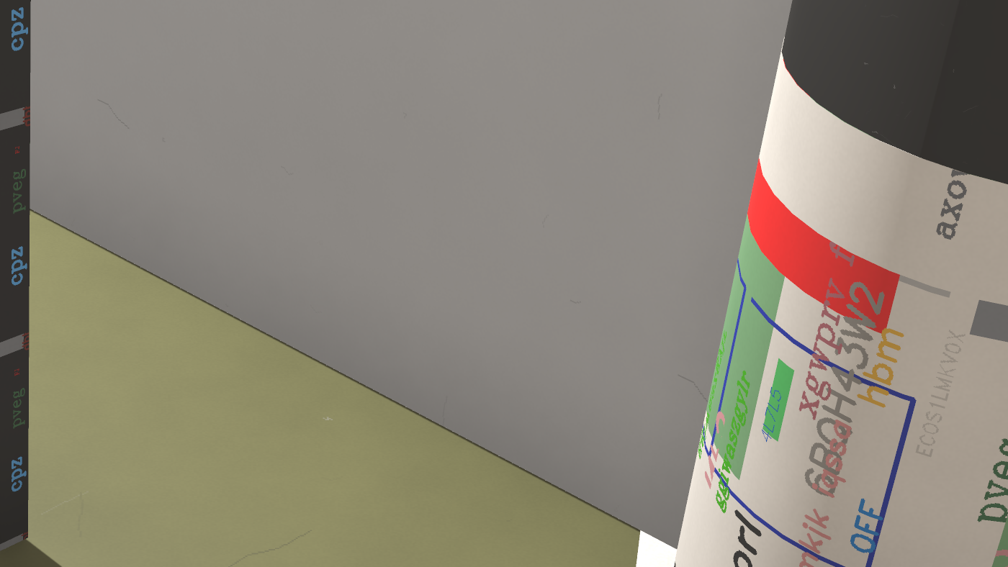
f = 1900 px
Query: Which is the closer of the two, pixel (739, 337) or pixel (148, 489)? Answer in a sentence.
Result: Looking at pixel (739, 337) and pixel (148, 489), what sits nearer the lens is pixel (739, 337).
Query: Is distance camera to pixel (644, 475) smaller than 20 cm? (yes/no)
Result: no
Query: What's the length of the vector from pixel (739, 337) to pixel (148, 489)? Answer in a sentence.
Result: Going straight from pixel (739, 337) to pixel (148, 489) covers 17.5 cm.
